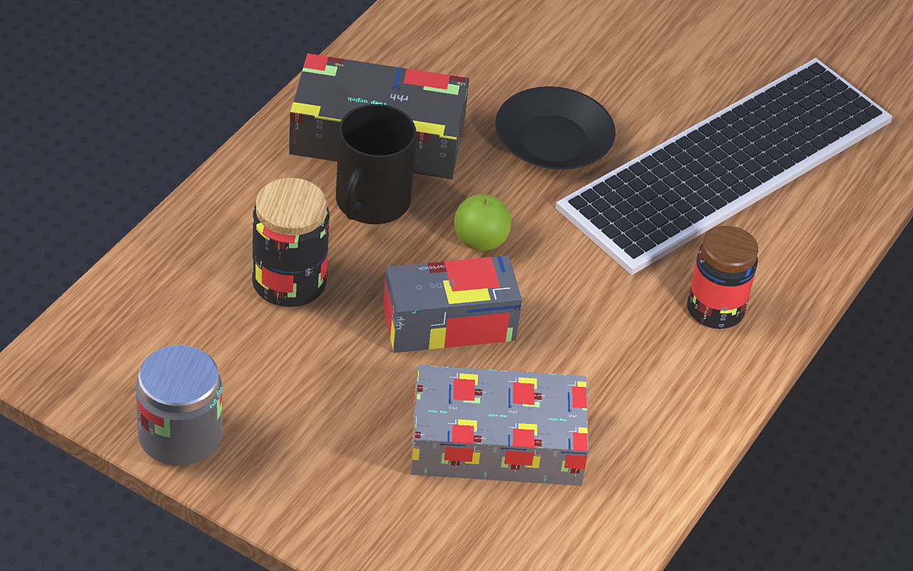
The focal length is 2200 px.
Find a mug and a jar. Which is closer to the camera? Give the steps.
Mug: at (375, 163), depth ~ 243.5 cm
Jar: at (179, 405), depth ~ 218.0 cm
Compare the depths: 218.0 < 243.5
Answer: jar
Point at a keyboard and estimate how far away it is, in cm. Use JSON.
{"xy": [722, 165], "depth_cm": 259.4}
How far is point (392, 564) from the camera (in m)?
2.188
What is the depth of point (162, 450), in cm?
223.0
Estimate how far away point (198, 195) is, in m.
2.515
